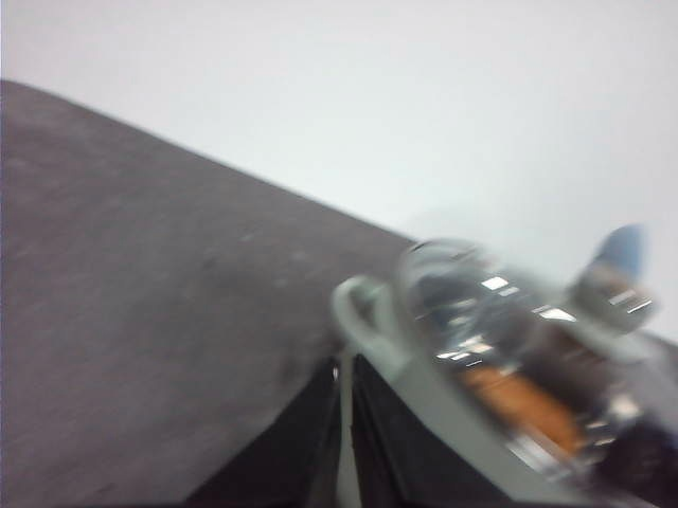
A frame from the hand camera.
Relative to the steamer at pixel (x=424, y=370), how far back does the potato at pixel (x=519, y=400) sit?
2.8 inches
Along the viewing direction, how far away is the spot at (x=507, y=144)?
29.0 inches
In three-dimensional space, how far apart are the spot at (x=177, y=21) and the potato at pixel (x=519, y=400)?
23.9 inches
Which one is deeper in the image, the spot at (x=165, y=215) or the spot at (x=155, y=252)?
the spot at (x=165, y=215)
